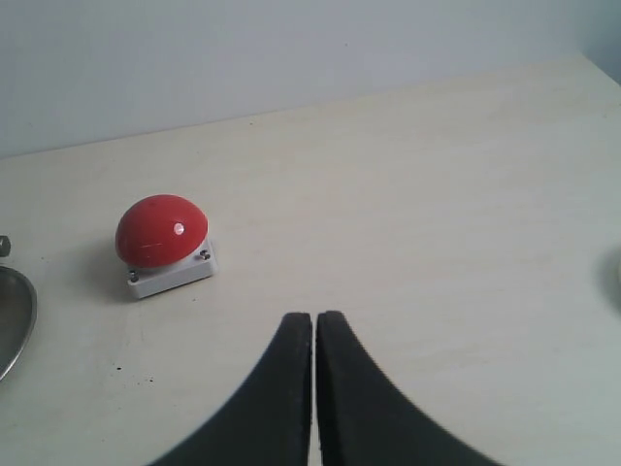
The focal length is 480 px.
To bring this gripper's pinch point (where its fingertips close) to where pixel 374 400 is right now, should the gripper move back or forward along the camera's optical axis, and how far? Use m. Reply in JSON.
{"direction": "back", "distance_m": 0.043}

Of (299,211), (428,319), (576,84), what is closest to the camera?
(428,319)

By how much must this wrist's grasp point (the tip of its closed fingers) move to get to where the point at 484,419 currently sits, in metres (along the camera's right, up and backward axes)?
(0.122, -0.111, -0.220)

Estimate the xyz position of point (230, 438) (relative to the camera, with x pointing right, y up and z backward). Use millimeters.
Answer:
(-11, -31, -67)

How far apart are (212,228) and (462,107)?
1.202ft

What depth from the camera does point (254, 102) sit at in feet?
2.273

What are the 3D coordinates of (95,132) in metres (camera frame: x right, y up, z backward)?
(-0.311, 0.119, -0.703)

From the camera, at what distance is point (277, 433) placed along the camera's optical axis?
6.8 centimetres

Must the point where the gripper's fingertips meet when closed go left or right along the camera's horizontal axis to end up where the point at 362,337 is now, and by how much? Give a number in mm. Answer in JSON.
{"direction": "right", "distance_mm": 43}

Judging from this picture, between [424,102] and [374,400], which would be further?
[424,102]

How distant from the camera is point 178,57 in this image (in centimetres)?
63.7

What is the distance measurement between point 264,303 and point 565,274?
268 mm

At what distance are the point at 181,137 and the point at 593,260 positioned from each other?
52.8 centimetres

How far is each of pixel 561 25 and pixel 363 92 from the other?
28.0 centimetres

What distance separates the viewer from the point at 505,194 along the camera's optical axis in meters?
0.506

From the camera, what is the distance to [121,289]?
486 mm

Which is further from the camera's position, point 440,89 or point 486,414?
point 440,89

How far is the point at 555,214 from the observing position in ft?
1.561

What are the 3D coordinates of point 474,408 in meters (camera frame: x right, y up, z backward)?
(0.120, -0.140, -0.348)

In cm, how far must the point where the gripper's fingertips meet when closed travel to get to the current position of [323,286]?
33.2

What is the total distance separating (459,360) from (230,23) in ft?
1.579

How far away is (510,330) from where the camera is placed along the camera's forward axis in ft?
1.277

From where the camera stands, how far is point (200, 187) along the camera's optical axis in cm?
59.3

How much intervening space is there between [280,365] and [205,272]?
39.8 centimetres

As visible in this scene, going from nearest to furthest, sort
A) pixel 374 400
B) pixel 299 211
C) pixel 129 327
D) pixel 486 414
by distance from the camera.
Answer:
pixel 374 400, pixel 486 414, pixel 129 327, pixel 299 211

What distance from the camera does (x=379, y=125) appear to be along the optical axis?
63.8 centimetres

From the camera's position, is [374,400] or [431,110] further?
[431,110]
